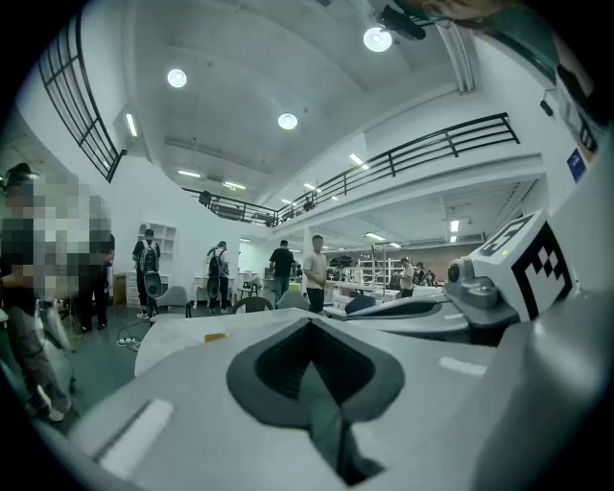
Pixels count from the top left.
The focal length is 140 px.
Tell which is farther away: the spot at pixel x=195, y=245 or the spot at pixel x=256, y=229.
spot at pixel x=256, y=229
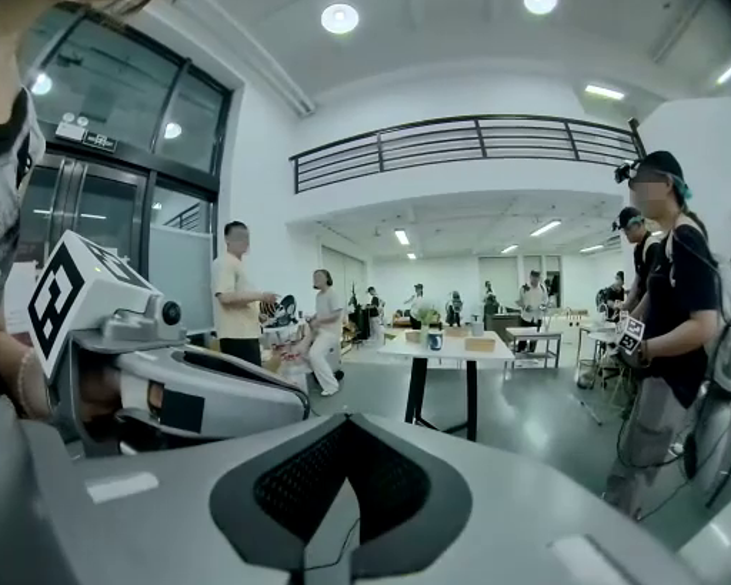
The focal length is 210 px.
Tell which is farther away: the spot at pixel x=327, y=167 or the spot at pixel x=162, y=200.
spot at pixel x=327, y=167
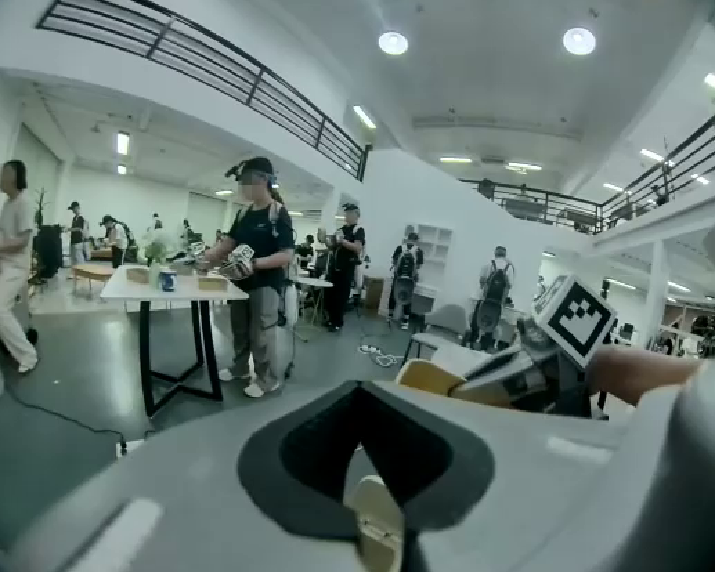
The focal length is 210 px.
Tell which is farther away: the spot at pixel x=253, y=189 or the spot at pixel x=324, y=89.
spot at pixel x=324, y=89
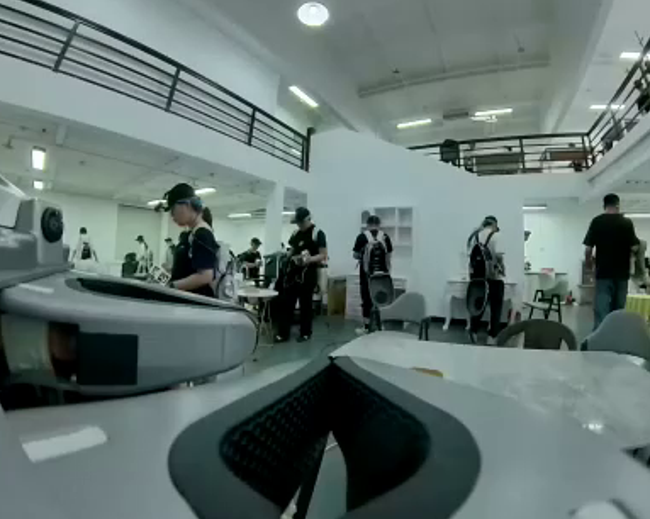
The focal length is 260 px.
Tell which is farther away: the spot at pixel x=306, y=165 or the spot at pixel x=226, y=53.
spot at pixel x=306, y=165
